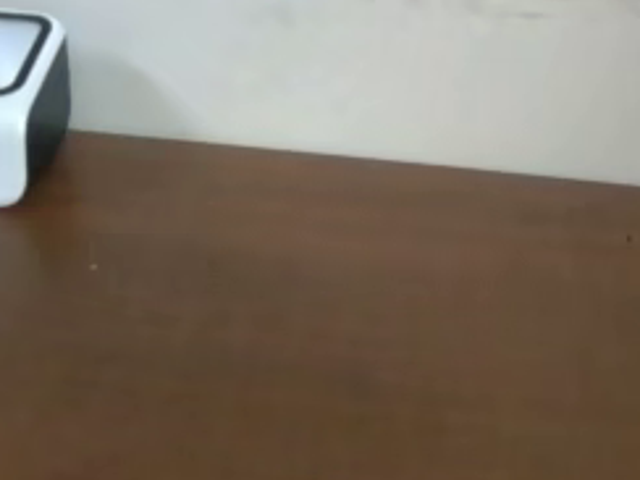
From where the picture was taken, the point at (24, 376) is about 391 mm away.
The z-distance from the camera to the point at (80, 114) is 645 mm.
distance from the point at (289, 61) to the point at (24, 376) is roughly 310 mm
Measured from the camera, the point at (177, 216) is 534 mm away.
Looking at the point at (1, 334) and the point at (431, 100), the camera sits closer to the point at (1, 334).
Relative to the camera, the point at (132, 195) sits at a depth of 556 mm.
